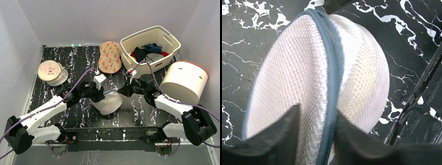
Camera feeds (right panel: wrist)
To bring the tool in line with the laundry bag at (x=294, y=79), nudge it left.
